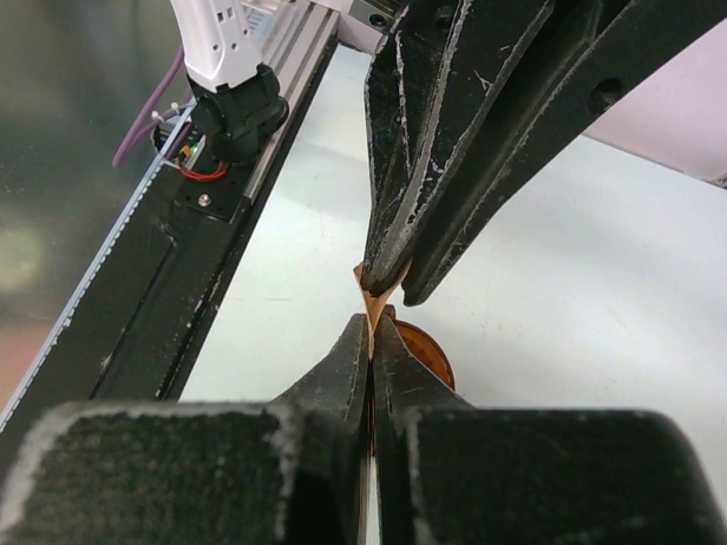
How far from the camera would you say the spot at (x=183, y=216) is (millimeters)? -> around 553 mm
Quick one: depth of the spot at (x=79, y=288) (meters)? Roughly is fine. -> around 0.50 m
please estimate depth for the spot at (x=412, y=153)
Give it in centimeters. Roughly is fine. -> around 13 cm
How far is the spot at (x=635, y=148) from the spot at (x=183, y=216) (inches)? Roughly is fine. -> around 29 in
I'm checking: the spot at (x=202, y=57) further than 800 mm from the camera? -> no
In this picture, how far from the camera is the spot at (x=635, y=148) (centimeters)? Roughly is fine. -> around 78 cm
